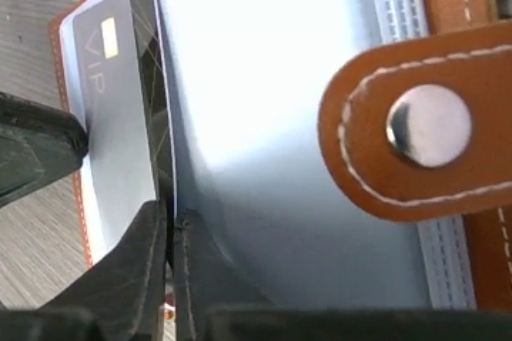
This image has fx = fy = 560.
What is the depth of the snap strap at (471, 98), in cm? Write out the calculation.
Physical size ≈ 2.0 cm
Edges: (459, 32), (492, 207)
Size in pixels = √((492 − 459)² + (207 − 32)²) = 178 px
Depth = focal length × physical size ÷ size in pixels = 560 × 2.0 ÷ 178 = 6.3 cm
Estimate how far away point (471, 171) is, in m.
0.06
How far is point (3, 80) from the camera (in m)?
0.27
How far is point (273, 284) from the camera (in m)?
0.12
